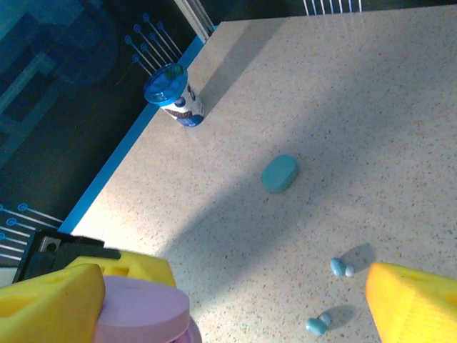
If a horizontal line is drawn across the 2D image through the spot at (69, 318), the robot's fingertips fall above it.
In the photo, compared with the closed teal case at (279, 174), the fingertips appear lower.
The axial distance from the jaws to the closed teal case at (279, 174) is 29.8 cm.
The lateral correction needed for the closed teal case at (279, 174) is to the right.
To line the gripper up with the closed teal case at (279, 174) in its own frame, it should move 7.0 cm to the right and 10.8 cm down.
